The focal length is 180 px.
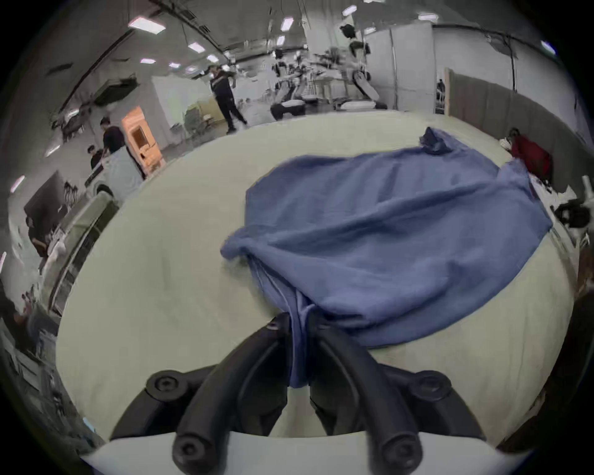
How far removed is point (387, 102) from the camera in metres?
2.494

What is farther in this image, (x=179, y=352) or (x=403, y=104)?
(x=403, y=104)

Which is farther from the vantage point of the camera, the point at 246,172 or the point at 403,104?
the point at 403,104

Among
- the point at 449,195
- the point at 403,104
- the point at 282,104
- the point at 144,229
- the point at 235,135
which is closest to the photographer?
the point at 449,195

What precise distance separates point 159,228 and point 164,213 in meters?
0.063

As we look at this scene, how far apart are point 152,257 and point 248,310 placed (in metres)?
0.226

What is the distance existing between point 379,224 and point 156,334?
285 mm

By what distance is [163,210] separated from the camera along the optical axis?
35.3 centimetres

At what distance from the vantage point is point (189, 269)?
0.204 meters

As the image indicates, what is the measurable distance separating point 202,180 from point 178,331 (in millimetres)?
388

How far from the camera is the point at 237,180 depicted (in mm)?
349

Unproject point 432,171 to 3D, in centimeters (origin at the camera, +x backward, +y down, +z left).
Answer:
(-21.3, -10.6, -21.4)

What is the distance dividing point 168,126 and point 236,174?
708.3 cm

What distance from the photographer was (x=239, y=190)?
31.7cm

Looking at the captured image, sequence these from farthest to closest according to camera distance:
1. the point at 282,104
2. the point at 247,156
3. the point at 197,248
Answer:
the point at 282,104, the point at 247,156, the point at 197,248

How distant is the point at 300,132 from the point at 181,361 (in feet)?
2.155

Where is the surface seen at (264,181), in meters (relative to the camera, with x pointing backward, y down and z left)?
(-0.270, -0.091, 0.052)

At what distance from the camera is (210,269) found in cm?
19.7

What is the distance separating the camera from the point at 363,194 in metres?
0.196

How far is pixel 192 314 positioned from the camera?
0.159 m

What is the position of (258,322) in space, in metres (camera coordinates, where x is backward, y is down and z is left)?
(-0.145, 0.076, 0.036)

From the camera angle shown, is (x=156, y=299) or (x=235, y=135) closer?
(x=156, y=299)

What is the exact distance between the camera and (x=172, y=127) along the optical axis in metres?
4.420
